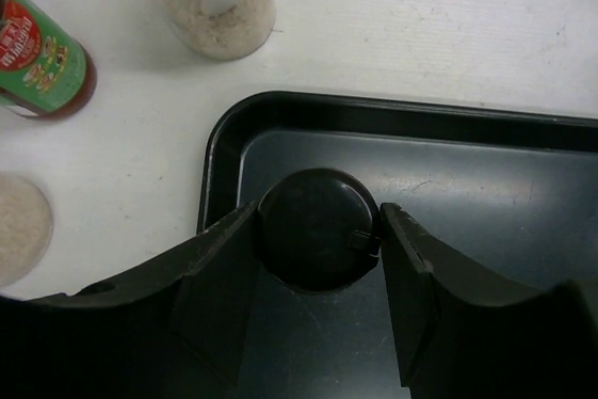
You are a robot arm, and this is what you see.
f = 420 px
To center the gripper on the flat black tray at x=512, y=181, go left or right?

Right.

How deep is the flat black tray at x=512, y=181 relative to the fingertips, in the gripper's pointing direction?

About 7.5 cm.

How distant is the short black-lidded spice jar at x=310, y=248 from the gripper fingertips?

About 1.6 cm.

